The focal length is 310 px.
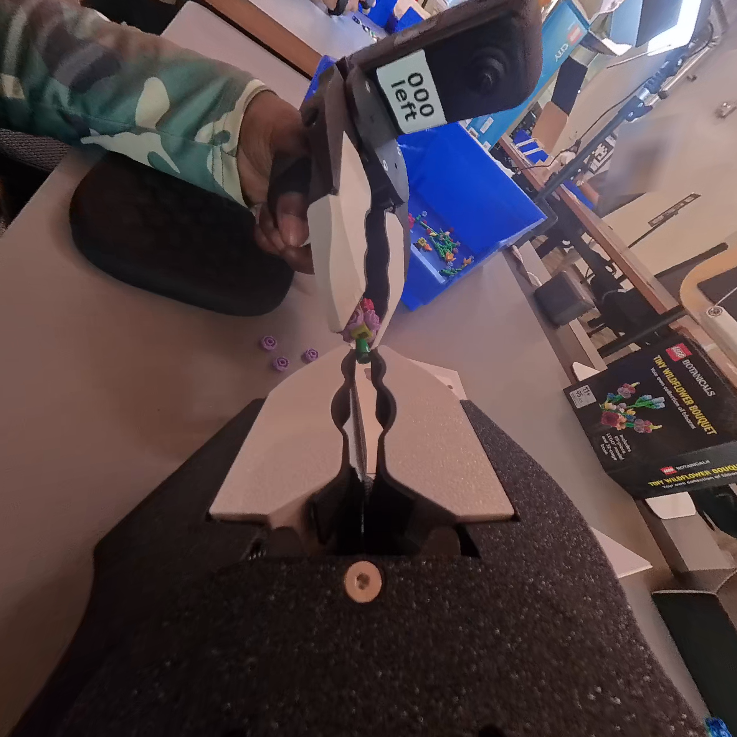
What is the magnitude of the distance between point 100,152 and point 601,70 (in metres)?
6.580

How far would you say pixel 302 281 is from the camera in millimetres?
252

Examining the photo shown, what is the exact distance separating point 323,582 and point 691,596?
0.385 metres

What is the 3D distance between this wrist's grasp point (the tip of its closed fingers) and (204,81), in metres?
0.178

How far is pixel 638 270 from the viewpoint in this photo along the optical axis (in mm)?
1633

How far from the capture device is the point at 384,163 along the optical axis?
173mm

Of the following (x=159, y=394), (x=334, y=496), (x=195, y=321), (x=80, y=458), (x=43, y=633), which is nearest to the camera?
(x=334, y=496)

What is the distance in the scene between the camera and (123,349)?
0.509ft

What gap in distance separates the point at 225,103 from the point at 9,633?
0.806ft

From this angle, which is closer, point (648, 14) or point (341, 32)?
point (648, 14)

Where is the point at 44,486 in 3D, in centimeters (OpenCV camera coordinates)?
(-12.2, 4.5, 11.6)

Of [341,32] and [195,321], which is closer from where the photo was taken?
[195,321]

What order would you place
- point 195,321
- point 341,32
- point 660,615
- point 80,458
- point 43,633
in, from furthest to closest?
point 341,32
point 660,615
point 195,321
point 80,458
point 43,633

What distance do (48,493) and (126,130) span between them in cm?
19.4

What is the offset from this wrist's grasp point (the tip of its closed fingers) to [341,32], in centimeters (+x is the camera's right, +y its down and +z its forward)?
(-5.8, -73.6, 54.1)

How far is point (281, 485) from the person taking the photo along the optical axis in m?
0.069

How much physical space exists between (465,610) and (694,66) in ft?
22.046

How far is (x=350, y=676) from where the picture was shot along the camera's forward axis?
0.041 meters

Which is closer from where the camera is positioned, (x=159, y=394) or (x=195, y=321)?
(x=159, y=394)

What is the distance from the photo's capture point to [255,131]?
175 mm

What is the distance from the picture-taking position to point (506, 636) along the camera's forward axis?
0.045m

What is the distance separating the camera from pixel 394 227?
182mm

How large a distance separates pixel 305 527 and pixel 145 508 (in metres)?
0.034

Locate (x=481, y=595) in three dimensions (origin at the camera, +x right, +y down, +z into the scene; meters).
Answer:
(0.018, 0.036, 0.049)

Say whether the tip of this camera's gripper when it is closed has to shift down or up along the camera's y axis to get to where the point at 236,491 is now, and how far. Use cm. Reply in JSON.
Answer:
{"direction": "down", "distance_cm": 3.5}

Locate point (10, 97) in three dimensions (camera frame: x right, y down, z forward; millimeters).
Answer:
(-195, -148, 169)

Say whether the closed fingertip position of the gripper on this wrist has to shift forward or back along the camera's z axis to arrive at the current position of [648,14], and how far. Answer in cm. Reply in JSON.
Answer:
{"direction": "forward", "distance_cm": 41.3}
